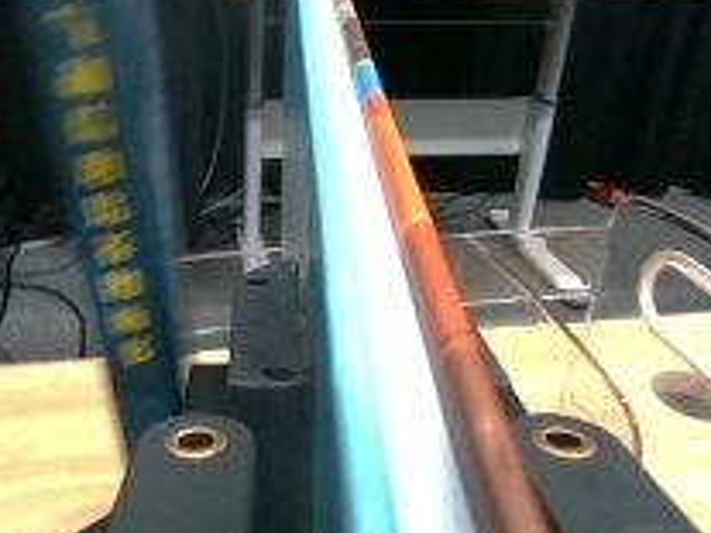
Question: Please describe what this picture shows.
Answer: A black gripper is positioned around a thin, colourful, book-like object above a light wooden surface, with a blue spine at the left, a clear plastic object at the right, and a white frame before dark curtains behind.

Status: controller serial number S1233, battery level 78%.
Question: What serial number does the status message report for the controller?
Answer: S1233

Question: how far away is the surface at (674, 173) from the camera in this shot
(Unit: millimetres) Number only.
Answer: 2485

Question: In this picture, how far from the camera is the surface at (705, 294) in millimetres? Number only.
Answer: 335

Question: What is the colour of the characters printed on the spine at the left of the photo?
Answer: Yellow

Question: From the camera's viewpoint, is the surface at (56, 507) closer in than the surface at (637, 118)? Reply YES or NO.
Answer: YES

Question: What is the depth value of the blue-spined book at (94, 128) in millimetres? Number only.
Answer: 66

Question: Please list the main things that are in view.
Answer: Gripper, books, wooden surface, clear plastic object, white metal frame, cables

